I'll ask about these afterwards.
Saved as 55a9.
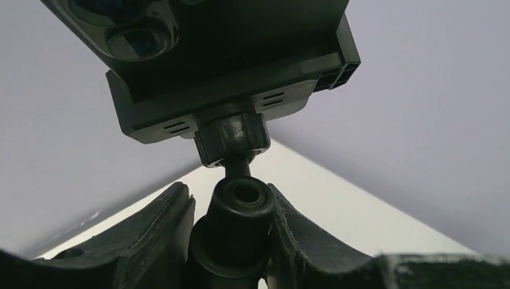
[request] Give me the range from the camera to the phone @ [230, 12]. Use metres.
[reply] 0.088 meters
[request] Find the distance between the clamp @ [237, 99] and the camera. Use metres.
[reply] 0.114 meters
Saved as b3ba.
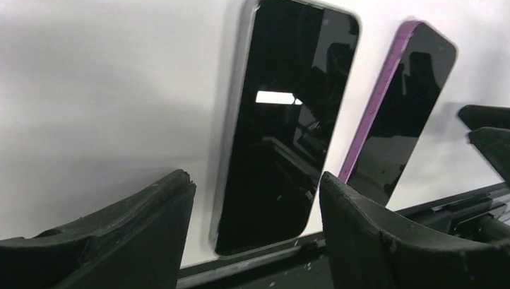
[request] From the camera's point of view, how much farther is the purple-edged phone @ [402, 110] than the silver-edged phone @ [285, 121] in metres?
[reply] 0.054 meters
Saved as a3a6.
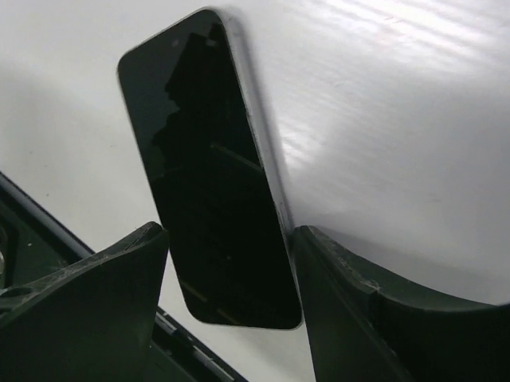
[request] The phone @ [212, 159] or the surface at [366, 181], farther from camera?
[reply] the phone @ [212, 159]
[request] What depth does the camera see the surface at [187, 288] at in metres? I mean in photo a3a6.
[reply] 0.187 meters
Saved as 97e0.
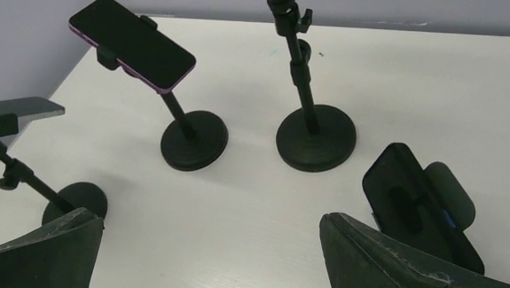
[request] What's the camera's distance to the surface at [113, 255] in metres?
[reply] 0.527 meters
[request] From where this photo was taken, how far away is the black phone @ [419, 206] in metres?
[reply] 0.366 meters
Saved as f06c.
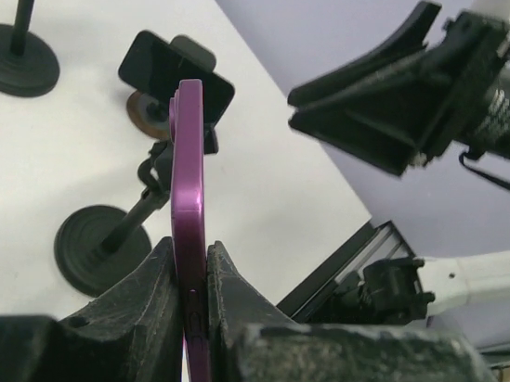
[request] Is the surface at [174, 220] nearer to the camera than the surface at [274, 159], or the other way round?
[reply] the surface at [174, 220]
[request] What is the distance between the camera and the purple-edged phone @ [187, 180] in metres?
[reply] 0.099 meters
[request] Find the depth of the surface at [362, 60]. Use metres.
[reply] 0.311 meters
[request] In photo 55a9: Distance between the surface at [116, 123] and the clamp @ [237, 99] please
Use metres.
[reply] 0.402 meters
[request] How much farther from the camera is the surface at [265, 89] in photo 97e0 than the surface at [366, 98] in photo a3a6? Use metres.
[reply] 0.522 meters
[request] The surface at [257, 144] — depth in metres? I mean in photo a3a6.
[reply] 0.148 meters
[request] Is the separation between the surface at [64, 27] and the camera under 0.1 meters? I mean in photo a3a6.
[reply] no
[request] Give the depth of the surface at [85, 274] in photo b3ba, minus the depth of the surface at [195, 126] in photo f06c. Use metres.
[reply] -0.052 meters
